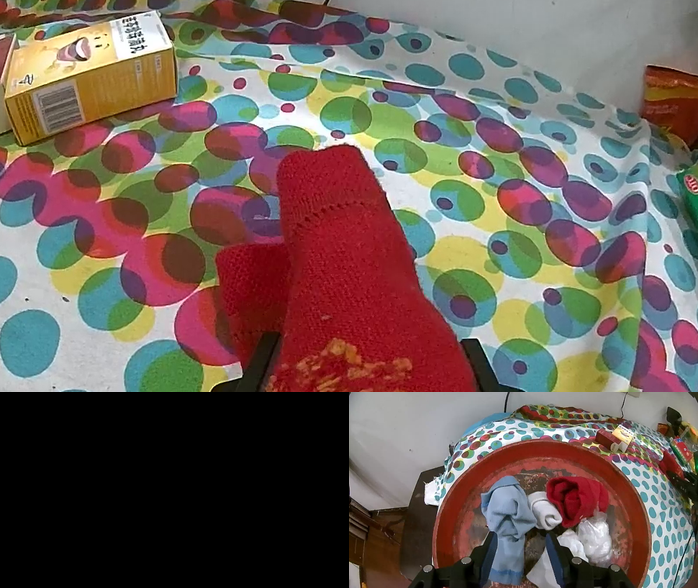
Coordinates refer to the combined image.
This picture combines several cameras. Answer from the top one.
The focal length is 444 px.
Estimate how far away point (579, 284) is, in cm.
16.8
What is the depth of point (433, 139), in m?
0.21
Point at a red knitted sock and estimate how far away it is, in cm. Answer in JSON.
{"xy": [365, 324], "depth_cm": 8.6}
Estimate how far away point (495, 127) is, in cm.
23.0
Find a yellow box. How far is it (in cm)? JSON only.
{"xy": [99, 79], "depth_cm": 16.5}
